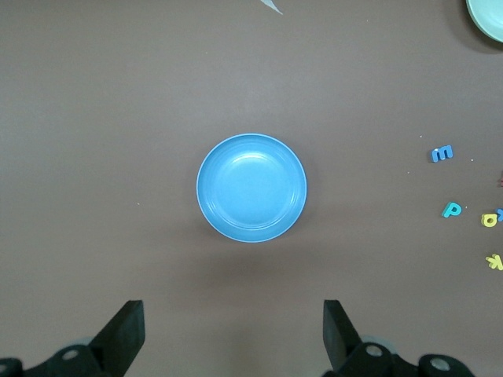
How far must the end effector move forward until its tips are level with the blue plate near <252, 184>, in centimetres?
40.0 cm
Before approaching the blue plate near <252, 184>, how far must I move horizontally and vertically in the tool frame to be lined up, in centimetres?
0.7 cm right; 4.2 cm up
